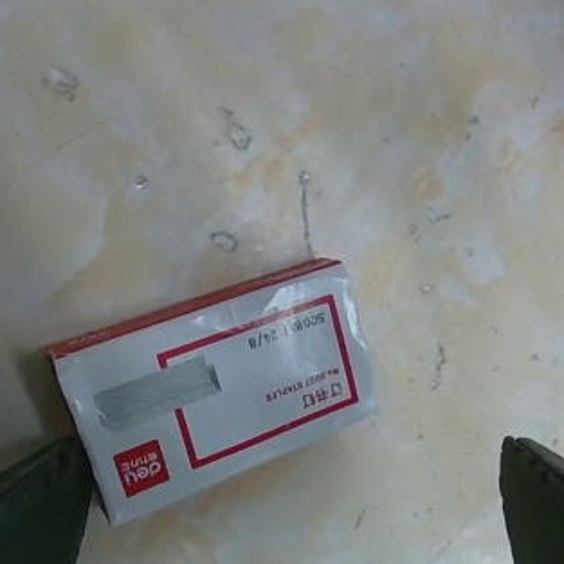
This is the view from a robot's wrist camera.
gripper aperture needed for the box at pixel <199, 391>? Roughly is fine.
Something like 4 cm.
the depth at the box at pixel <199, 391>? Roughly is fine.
It's about 15 cm away.
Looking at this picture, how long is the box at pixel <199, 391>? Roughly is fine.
My estimate is 7 cm.
